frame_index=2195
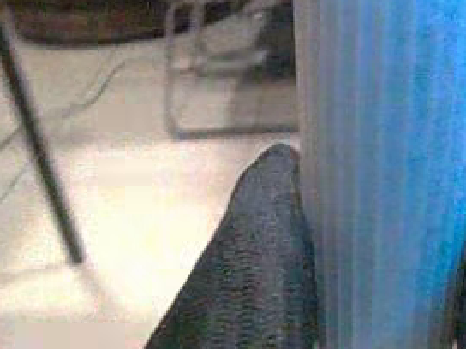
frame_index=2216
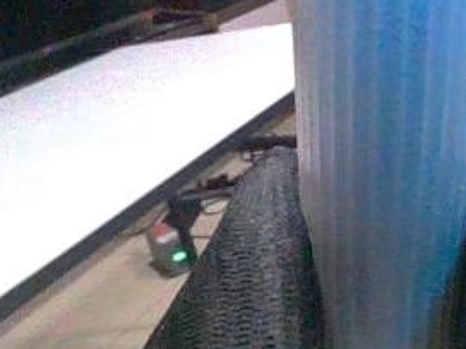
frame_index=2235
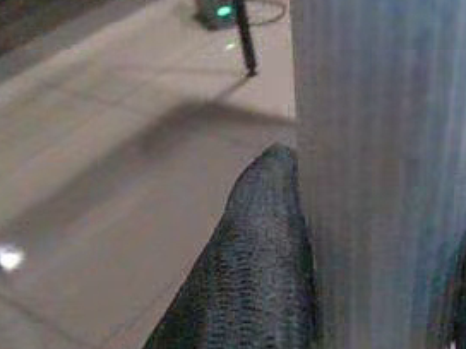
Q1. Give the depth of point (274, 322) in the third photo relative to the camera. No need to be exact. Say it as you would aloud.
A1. Seven centimetres.

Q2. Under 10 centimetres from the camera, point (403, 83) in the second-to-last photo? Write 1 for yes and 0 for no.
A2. 1

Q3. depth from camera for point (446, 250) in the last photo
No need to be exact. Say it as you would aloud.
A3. Seven centimetres.

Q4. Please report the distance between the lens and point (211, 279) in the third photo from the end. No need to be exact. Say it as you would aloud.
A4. Seven centimetres.

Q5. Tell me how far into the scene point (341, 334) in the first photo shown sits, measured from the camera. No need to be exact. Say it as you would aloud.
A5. Eight centimetres.

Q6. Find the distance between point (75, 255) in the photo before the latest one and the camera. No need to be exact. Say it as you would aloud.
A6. Sixty-four centimetres.

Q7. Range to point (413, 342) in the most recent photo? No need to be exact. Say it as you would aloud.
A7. Eight centimetres.

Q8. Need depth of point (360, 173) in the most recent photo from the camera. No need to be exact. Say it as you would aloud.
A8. Seven centimetres.

